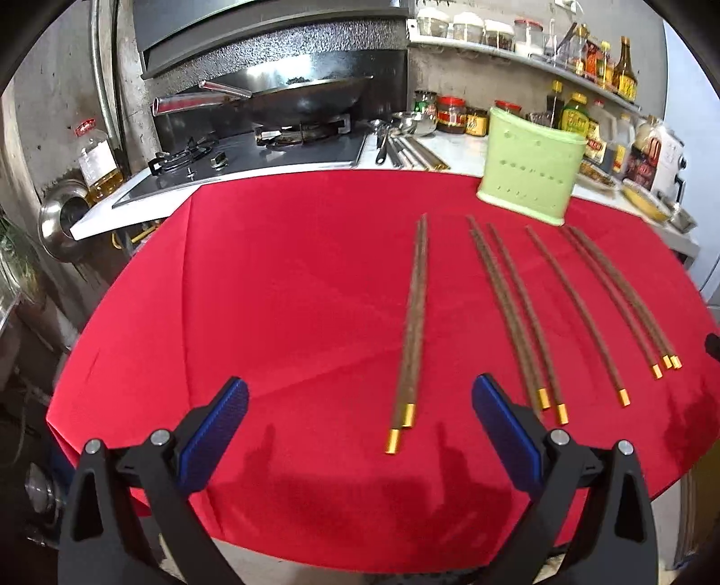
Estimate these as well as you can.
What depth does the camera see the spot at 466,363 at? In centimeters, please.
approximately 18.9 centimeters
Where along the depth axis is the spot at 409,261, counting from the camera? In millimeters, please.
approximately 267 millimeters
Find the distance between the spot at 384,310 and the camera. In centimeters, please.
approximately 22.6 centimeters
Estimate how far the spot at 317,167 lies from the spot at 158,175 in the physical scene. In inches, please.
approximately 21.4 inches
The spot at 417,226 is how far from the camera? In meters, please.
approximately 0.303 meters
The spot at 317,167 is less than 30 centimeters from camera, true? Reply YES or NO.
NO
